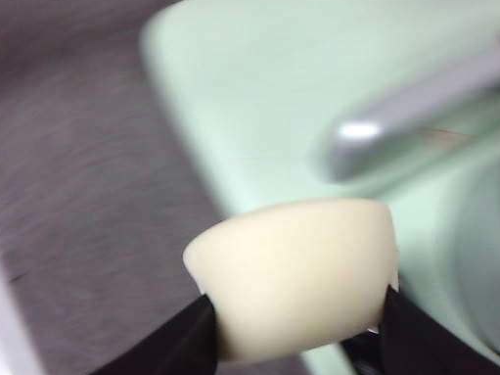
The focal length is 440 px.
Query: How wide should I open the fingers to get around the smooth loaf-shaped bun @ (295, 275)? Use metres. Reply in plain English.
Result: I'd put it at 0.035 metres.
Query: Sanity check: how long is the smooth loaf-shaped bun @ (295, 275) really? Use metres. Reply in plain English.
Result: It's 0.050 metres long.
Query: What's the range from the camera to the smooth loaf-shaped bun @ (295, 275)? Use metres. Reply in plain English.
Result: That's 0.105 metres.
